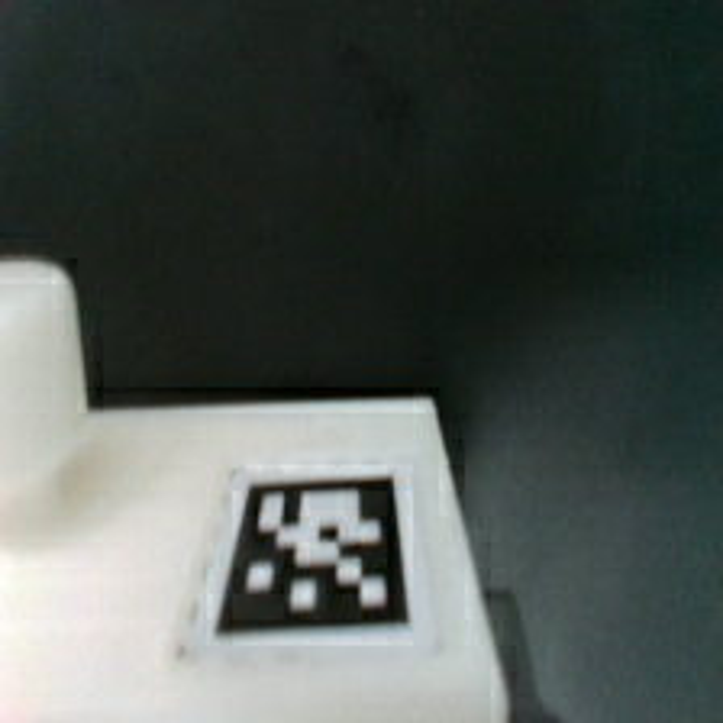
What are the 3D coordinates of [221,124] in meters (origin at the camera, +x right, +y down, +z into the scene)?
(-0.023, -0.021, 0.082)

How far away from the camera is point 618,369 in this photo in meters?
0.093

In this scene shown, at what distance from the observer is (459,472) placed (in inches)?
3.75

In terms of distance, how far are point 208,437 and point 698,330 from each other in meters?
0.088

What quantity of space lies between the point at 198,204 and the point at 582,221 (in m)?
0.065

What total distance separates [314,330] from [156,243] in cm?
2.7

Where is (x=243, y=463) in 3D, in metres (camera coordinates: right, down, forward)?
(-0.020, 0.010, 0.083)

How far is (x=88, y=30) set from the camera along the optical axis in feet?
0.259

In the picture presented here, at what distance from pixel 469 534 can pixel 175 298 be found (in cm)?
5.9

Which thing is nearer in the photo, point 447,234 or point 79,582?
point 79,582

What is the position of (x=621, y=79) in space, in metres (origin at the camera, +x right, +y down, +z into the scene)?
(0.042, -0.026, 0.084)

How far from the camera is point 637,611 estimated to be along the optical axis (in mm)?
103

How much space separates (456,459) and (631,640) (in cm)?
4.4

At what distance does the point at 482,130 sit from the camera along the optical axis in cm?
8.4

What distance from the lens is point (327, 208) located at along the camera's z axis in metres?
0.085

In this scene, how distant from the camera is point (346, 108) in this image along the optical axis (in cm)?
8.3

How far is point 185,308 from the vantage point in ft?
0.286

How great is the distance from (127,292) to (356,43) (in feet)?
0.147

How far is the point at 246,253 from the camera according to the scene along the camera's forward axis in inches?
3.39

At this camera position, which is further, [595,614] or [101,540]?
[595,614]

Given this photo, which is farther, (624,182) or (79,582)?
(624,182)
